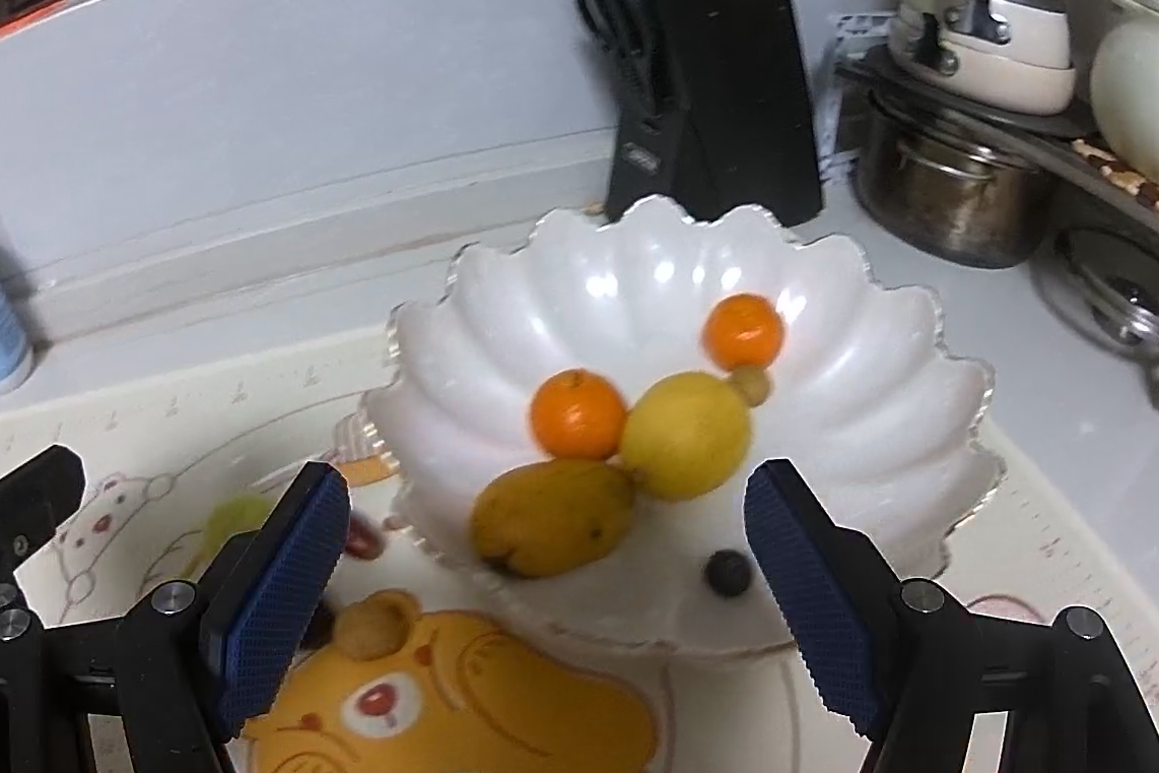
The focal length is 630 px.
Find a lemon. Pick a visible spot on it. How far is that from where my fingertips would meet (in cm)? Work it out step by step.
Where the fingertips would meet: at (550, 470), depth ≈ 12.9 cm
Lemon: at (686, 436), depth ≈ 25.0 cm
Ahead = object depth - fingertip depth = 25.0 - 12.9 = 12.1 cm
Right of the fingertips ≈ 5.7 cm
Down from the fingertips ≈ 2.0 cm
Straight-line distance = sqrt(ahead^2 + right^2 + down^2) = sqrt(12.1^2 + 5.7^2 + 2.0^2) = 13.5 cm
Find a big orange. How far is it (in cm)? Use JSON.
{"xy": [578, 413], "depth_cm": 28.0}
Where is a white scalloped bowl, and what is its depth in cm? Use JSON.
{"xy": [872, 408], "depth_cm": 29.7}
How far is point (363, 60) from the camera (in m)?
0.416
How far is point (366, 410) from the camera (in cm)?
24.6
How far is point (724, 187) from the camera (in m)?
0.433
